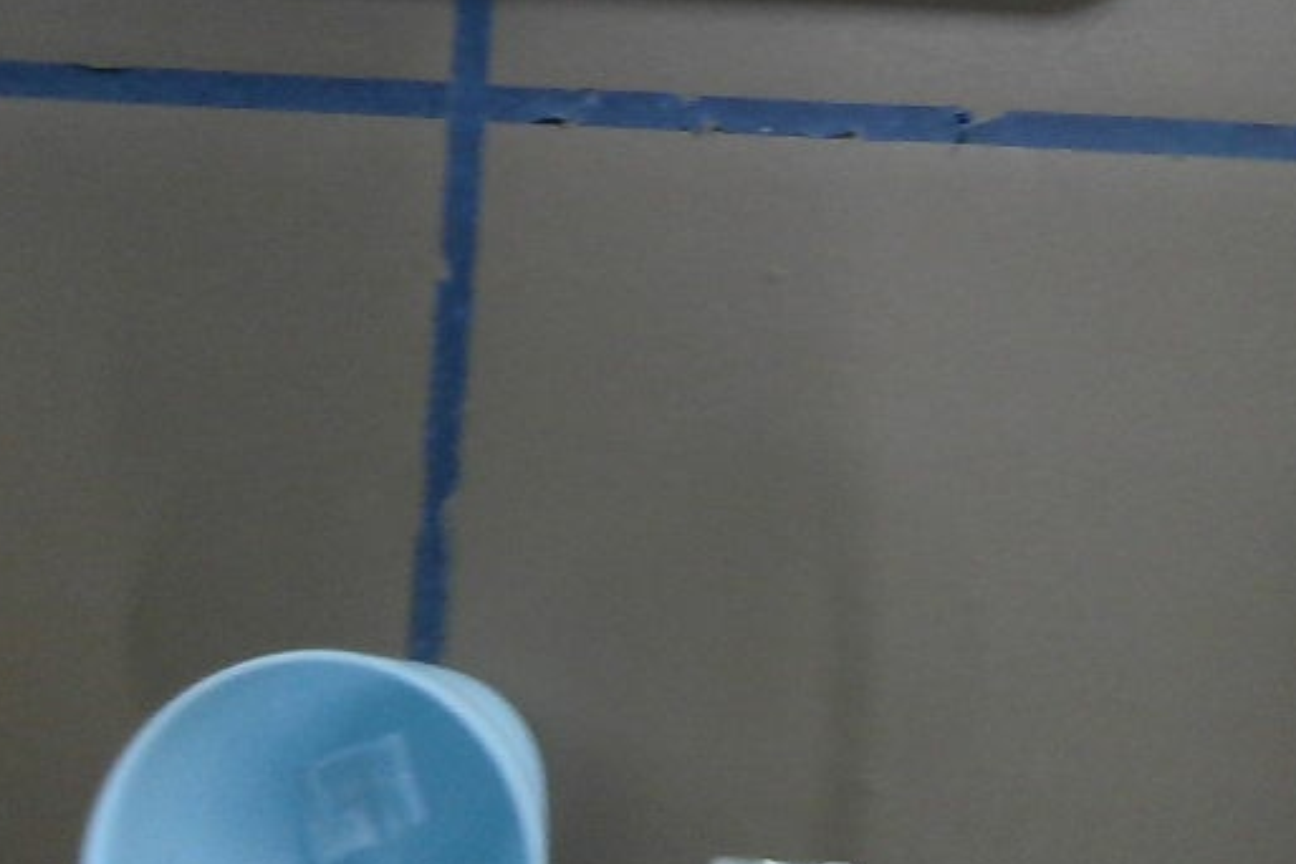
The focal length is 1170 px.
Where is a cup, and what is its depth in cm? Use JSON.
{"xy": [312, 860], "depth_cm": 25.9}
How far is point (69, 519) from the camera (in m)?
0.285
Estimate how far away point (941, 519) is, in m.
0.285
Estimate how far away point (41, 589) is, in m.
0.282
